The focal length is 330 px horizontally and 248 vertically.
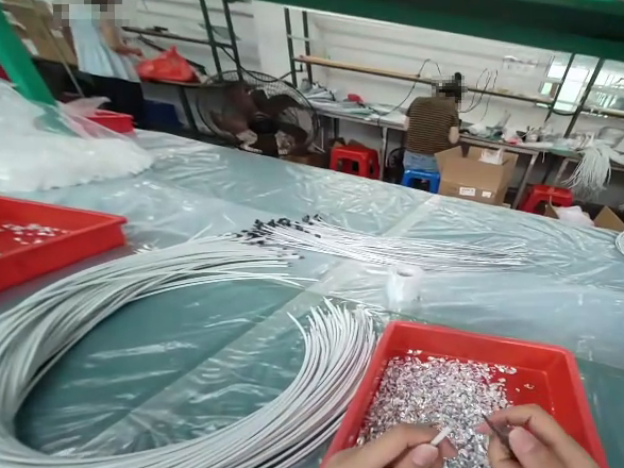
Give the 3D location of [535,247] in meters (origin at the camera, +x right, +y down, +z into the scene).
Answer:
(0.532, 0.023, 0.717)

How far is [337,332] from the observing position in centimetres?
45.6

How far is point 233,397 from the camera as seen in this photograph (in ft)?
1.26

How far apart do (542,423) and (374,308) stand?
15.18 inches

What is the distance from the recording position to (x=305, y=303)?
0.55m

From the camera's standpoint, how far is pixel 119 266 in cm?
61.8

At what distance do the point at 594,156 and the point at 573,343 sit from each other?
229.1 cm

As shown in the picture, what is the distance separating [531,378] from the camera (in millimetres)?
336

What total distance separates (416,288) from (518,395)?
0.917 ft

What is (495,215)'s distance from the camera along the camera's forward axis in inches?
36.18

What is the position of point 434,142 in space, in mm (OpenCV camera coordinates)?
(821, -840, 2375)

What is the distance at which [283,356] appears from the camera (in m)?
0.45

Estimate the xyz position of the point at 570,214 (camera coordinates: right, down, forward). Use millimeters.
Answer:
(1213, -174, 1383)

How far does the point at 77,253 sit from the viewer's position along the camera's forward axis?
2.354ft

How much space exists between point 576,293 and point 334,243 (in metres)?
0.52

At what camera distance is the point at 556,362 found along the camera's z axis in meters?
0.33
